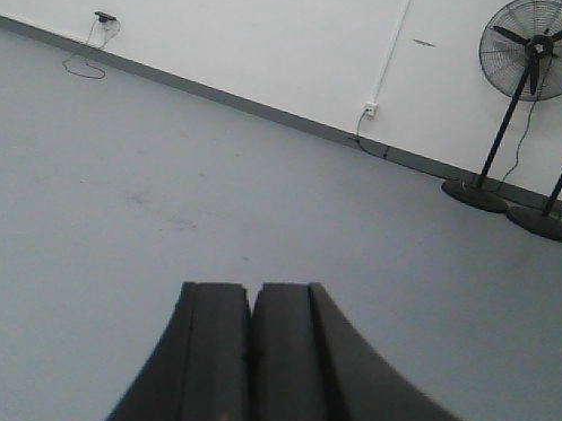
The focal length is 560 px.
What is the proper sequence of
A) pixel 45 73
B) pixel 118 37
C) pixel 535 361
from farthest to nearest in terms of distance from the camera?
pixel 118 37
pixel 45 73
pixel 535 361

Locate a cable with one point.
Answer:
(360, 128)

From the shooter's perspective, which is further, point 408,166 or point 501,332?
point 408,166

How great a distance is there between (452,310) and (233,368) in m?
2.229

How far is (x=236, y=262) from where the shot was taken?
2.061 metres

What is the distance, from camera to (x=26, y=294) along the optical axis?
5.146ft

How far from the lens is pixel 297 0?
372.0cm

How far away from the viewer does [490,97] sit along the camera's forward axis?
365.8 cm

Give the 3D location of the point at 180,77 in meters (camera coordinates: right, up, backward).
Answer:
(-0.760, 1.005, -4.112)

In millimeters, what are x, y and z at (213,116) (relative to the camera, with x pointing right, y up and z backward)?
(-461, 634, -3709)

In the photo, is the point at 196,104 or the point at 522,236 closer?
the point at 522,236

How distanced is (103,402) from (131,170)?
55.04 inches

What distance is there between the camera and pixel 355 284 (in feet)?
7.098

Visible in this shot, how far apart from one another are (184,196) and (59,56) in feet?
7.480

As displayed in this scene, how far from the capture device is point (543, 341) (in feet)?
7.182

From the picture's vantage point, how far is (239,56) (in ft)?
12.971

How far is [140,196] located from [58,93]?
54.19 inches

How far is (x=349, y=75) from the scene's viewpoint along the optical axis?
12.513ft
